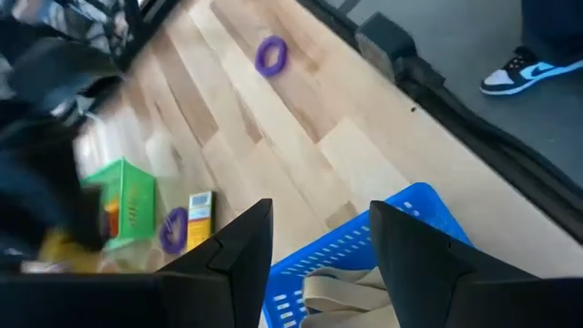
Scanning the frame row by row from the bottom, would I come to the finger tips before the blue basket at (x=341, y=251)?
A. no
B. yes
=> A
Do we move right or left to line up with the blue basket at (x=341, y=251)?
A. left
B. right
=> B
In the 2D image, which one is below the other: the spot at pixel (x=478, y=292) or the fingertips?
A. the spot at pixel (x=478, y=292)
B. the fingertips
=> A
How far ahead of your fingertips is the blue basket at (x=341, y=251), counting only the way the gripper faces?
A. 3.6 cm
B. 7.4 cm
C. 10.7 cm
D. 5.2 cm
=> C
